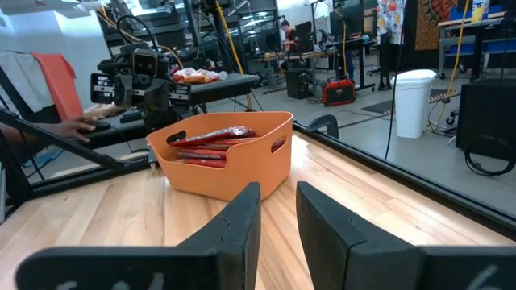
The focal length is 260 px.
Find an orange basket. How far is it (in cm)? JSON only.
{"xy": [259, 165], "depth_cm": 43.6}
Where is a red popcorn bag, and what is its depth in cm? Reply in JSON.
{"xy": [234, 132], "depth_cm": 52.5}
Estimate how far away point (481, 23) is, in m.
2.13
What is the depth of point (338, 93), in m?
3.85
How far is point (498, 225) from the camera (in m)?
0.31
